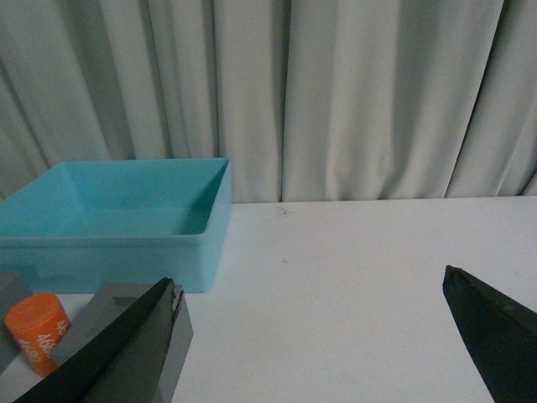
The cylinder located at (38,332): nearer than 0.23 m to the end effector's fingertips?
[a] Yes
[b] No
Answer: b
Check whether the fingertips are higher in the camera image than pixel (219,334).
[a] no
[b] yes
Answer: b
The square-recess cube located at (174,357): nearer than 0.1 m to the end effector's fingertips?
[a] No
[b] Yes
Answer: a
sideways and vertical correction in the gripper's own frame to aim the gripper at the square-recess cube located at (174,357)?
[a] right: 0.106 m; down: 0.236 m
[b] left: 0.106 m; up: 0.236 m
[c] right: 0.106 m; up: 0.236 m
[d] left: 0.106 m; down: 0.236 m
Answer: d
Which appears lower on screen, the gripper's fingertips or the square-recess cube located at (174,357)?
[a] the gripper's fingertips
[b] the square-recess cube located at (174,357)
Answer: b
